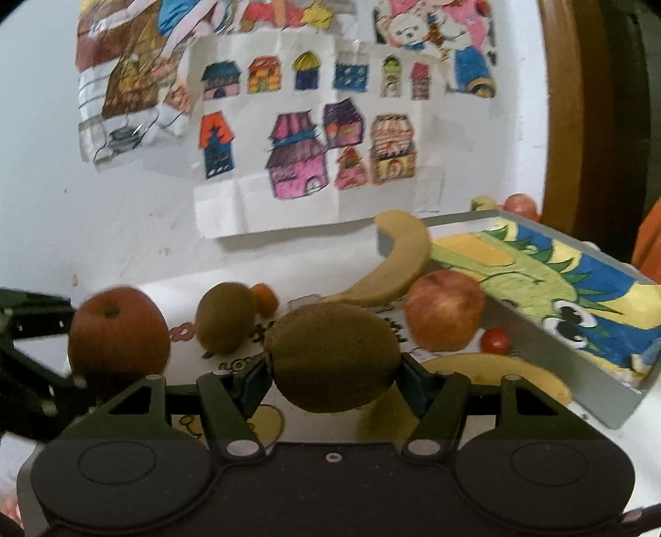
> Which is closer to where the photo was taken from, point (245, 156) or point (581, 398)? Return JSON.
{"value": "point (581, 398)"}
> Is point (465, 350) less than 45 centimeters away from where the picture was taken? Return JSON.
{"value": true}
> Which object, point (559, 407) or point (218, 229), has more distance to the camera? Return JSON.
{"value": "point (218, 229)"}
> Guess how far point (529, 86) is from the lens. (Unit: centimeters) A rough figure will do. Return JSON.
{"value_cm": 42}
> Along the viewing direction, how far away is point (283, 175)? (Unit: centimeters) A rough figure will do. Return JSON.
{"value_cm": 37}
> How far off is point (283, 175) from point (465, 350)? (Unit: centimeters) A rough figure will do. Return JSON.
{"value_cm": 29}
